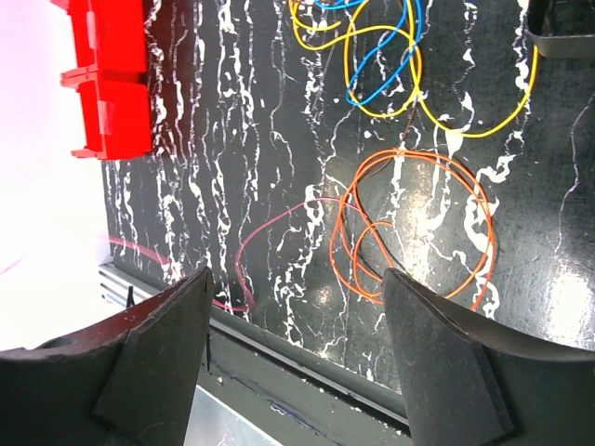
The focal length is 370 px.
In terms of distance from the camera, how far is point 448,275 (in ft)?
1.039

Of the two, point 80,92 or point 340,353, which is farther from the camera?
point 80,92

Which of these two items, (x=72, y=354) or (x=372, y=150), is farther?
(x=372, y=150)

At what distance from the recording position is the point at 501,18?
0.259 meters

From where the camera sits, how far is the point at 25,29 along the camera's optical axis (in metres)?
0.648

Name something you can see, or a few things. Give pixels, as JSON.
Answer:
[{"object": "orange cable", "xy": [409, 155]}]

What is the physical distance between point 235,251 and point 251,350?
5.63 inches

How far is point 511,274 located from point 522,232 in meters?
0.035

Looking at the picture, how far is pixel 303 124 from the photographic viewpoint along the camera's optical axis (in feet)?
1.270

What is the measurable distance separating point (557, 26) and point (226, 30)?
0.343 meters

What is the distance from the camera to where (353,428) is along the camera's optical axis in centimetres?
41.4

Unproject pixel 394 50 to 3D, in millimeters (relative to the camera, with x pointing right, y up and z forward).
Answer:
(81, 152, 312)

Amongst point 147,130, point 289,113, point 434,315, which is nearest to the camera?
point 434,315

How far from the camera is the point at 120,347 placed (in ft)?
0.240

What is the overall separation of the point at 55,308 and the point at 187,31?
642mm

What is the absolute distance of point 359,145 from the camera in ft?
1.147

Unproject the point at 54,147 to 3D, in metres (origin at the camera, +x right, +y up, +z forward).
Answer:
(-0.488, 0.158, 0.712)

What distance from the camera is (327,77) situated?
0.359 m
